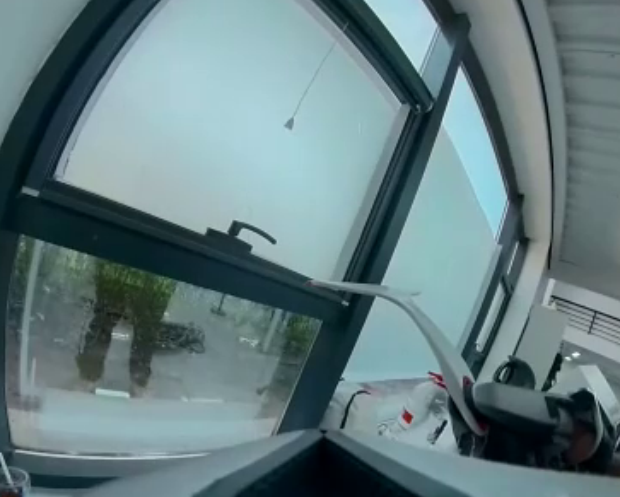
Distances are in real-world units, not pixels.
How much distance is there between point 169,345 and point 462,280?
70.62 inches

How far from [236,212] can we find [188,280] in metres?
0.20

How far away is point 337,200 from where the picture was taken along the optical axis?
81.1 cm

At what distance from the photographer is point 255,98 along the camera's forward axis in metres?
0.60

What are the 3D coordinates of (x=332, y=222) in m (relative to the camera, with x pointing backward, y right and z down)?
(-0.812, 0.069, -0.081)

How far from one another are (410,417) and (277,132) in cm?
151.8

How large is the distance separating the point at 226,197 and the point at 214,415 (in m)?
0.67

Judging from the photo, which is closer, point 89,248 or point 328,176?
point 89,248

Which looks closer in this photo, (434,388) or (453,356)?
(453,356)

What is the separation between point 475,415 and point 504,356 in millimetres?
3377

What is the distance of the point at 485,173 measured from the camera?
1.66 metres

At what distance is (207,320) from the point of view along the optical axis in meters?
0.64

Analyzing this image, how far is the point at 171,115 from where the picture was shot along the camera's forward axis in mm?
503

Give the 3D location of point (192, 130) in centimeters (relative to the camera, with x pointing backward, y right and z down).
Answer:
(-53.4, -25.5, -26.4)

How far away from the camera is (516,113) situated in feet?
4.60

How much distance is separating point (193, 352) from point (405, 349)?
3.751 feet

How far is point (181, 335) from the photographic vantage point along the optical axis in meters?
0.61

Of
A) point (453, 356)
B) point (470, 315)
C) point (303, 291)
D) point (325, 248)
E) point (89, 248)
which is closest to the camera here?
point (453, 356)

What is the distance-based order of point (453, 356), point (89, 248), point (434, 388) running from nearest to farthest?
1. point (453, 356)
2. point (89, 248)
3. point (434, 388)

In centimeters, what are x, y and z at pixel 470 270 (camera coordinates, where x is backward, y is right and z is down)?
(-172.7, 119.5, 12.9)

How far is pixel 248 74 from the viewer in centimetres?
58.3

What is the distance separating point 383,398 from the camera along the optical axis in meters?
1.18

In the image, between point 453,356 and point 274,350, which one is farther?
point 274,350
